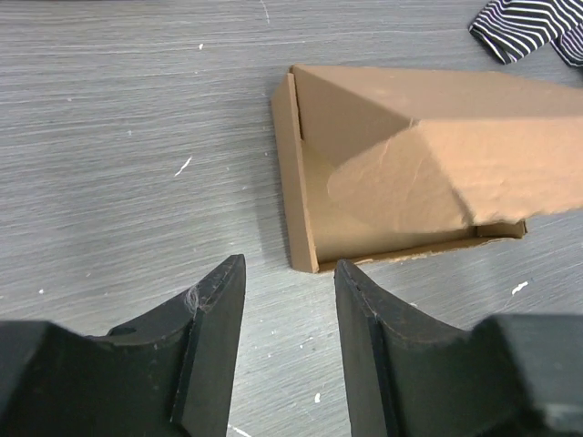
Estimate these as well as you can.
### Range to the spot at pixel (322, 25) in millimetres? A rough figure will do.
roughly 399 mm

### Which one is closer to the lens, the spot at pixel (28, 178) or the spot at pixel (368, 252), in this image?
the spot at pixel (28, 178)

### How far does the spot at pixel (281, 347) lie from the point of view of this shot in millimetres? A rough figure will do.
roughly 357 mm

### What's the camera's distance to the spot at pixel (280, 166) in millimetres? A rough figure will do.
roughly 367 mm

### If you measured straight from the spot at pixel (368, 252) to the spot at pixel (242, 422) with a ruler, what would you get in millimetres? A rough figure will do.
roughly 213 mm

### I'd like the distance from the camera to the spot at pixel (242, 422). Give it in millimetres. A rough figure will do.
roughly 339 mm

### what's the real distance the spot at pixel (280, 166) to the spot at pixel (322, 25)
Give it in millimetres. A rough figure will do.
roughly 175 mm

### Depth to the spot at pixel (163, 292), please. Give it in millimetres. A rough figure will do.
roughly 325 mm

